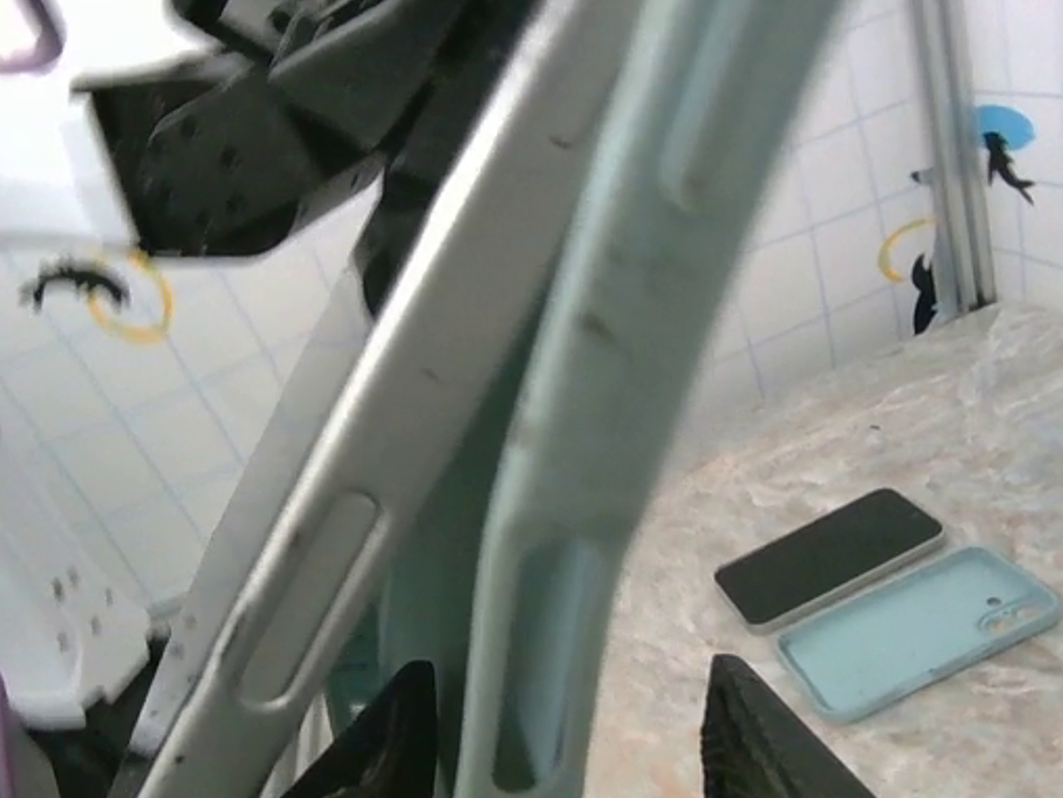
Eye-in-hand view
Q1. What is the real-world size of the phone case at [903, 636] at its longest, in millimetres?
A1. I make the phone case at [903, 636] about 153 millimetres.

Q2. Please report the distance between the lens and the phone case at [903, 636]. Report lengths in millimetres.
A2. Around 480 millimetres.

